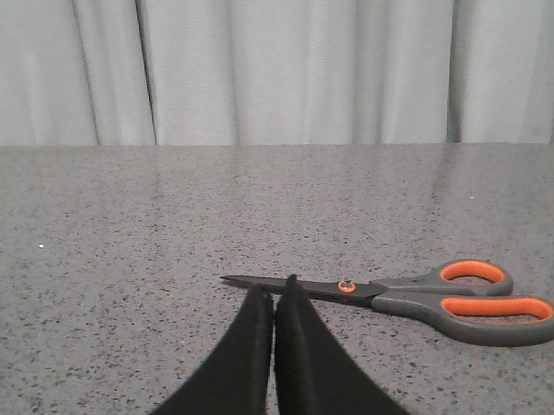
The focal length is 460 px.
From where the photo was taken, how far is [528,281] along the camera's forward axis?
1.044 ft

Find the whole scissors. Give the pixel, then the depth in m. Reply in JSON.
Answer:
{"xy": [415, 300], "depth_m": 0.276}

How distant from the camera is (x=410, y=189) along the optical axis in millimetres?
469

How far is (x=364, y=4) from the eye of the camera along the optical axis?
568 mm

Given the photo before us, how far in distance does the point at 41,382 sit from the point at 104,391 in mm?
32

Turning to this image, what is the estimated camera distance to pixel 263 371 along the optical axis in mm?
78

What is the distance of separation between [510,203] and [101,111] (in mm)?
463

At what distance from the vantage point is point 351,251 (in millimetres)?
347

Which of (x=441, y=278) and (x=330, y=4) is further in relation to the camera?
(x=330, y=4)

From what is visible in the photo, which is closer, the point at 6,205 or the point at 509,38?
the point at 6,205

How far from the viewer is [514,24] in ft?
1.88

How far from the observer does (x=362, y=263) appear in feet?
1.09

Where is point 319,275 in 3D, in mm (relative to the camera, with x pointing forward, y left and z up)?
(316, -29, -47)

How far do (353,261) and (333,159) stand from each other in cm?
23.9

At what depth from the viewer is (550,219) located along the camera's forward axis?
0.41m

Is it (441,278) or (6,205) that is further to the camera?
(6,205)

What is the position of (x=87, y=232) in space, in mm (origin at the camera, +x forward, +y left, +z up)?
(367, 150, -19)

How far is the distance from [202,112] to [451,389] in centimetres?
43.6
